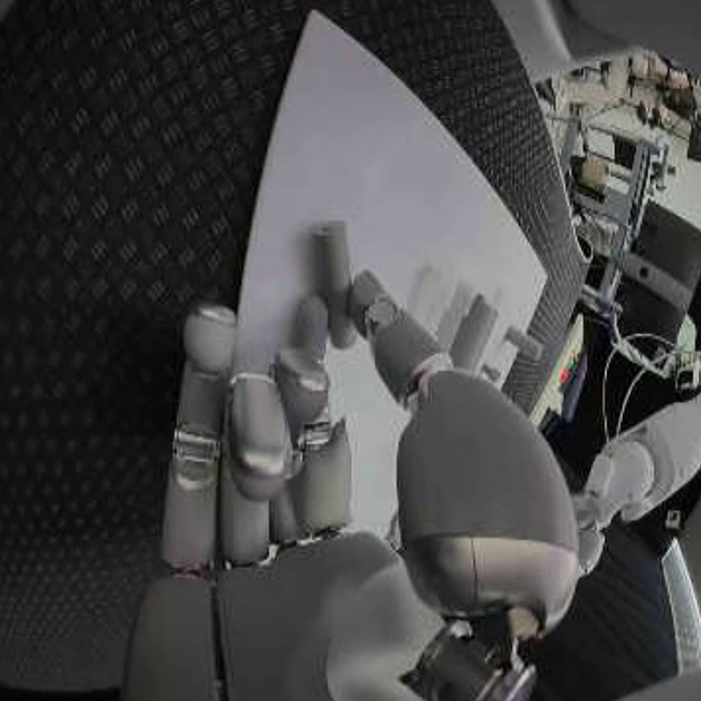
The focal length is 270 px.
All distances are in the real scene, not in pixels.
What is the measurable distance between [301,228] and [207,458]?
0.083 m

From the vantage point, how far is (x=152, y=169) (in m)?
0.073

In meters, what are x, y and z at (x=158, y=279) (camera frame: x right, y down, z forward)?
(-0.077, -0.024, 0.088)

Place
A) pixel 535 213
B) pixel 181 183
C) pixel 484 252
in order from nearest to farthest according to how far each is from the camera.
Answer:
pixel 181 183, pixel 484 252, pixel 535 213

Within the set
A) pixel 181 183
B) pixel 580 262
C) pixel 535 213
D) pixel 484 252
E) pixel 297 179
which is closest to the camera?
pixel 181 183

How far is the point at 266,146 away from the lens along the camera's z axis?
9.3 cm

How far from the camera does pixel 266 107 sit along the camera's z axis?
87mm

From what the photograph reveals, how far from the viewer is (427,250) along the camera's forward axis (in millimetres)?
158

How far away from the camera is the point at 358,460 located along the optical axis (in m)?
0.205

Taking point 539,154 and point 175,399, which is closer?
point 175,399

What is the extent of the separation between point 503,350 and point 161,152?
13.61 inches

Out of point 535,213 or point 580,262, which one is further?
point 580,262

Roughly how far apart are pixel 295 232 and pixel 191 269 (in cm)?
4.6

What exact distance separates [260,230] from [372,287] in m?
0.052

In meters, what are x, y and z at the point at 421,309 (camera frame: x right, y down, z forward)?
(0.046, -0.022, 0.168)

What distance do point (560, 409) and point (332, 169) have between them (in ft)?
6.001

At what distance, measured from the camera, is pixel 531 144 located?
18.5 centimetres

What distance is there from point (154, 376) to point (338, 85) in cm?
13.0

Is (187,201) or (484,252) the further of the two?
(484,252)

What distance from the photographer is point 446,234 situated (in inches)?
6.35

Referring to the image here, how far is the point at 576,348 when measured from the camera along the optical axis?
1.151 metres

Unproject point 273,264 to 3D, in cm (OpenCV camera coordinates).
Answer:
(-3.3, -3.0, 11.0)

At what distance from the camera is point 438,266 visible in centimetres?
16.9
